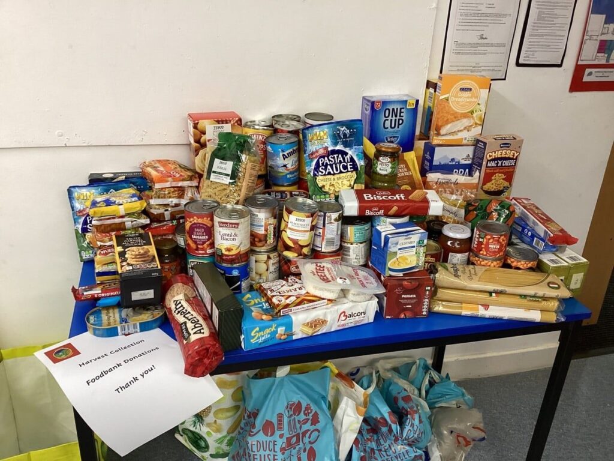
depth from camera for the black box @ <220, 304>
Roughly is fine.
Approximately 5 ft.

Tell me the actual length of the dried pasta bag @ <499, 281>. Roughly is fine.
Approximately 1 ft.

